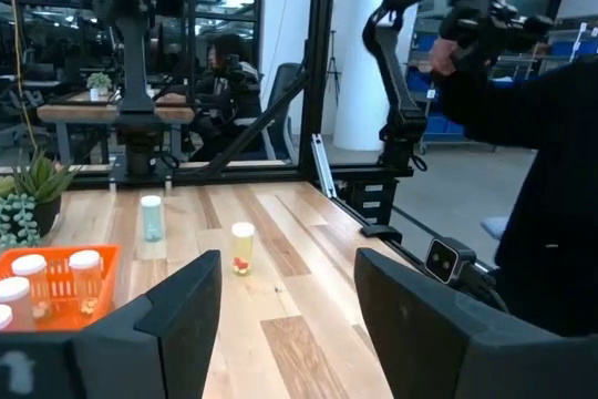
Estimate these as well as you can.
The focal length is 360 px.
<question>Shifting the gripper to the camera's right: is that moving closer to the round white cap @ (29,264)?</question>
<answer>no</answer>
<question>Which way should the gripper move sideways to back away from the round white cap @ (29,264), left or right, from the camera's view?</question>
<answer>right</answer>
